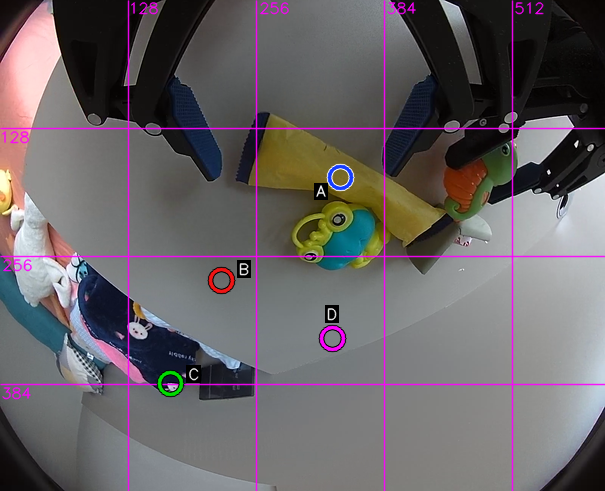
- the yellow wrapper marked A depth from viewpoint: 0.127 m
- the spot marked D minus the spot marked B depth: 0.082 m
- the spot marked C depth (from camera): 0.361 m
